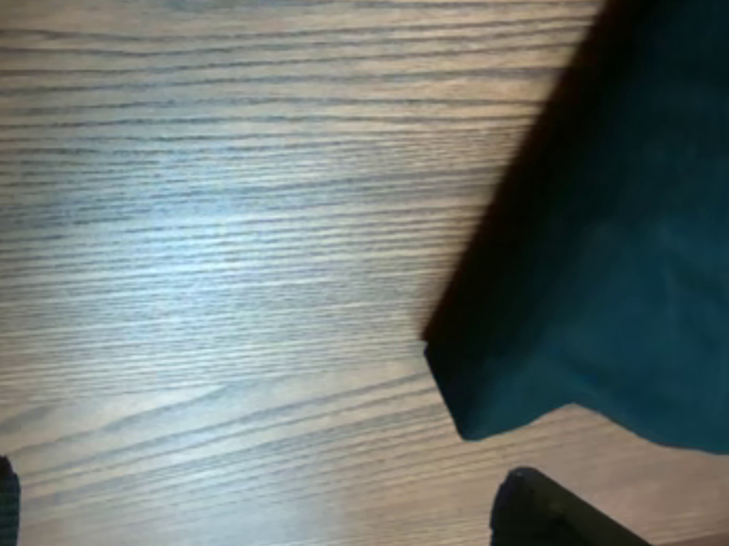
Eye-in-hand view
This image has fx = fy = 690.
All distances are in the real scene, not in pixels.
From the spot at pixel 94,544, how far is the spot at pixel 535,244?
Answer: About 0.243 meters, straight-line.
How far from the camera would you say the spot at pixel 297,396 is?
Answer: I'd estimate 0.286 meters.
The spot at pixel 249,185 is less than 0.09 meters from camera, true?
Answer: No
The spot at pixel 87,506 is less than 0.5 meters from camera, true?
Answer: Yes
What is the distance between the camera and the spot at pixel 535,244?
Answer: The depth is 0.231 meters.
